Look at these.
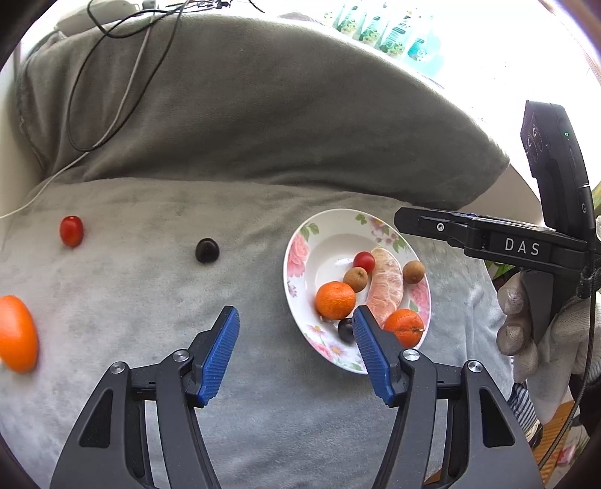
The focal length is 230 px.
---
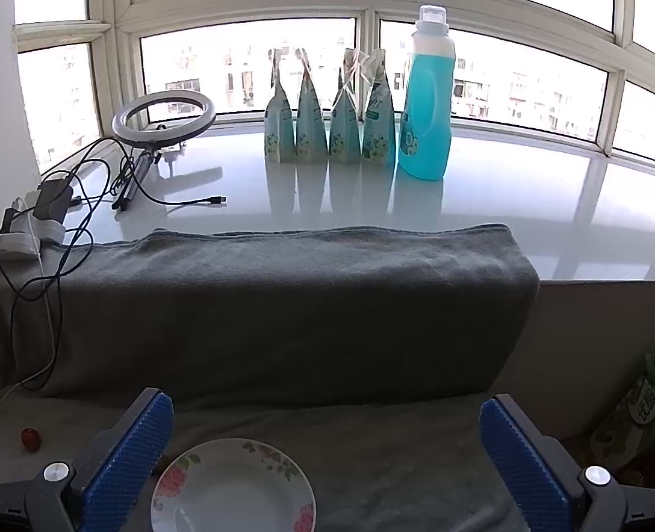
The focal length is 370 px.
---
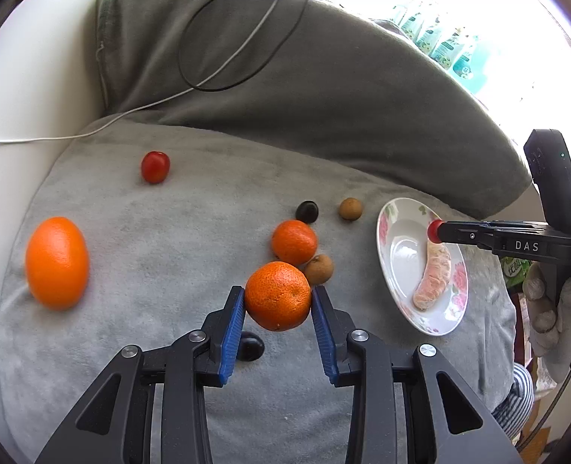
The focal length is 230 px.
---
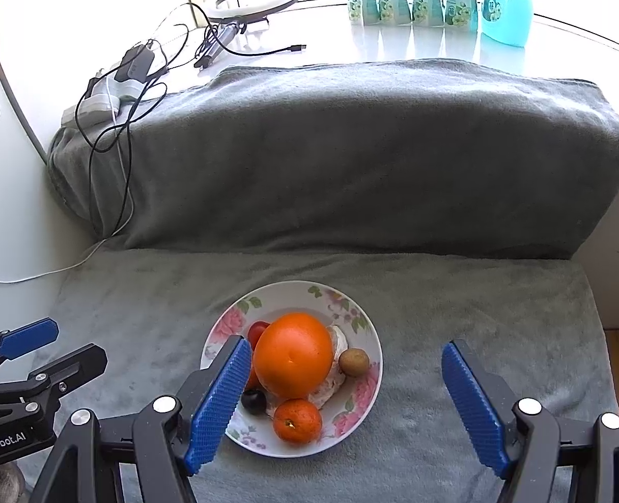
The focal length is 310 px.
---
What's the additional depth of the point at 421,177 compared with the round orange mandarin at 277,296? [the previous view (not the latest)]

approximately 241 millimeters

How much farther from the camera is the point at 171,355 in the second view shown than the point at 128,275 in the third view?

259 millimeters

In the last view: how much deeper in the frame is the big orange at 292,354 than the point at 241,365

approximately 122 millimeters

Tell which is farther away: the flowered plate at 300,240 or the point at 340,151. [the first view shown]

the point at 340,151

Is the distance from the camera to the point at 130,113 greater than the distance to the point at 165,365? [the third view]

yep

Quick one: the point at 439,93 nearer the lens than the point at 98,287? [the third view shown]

nope

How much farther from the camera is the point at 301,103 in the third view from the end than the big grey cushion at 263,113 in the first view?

415 millimeters

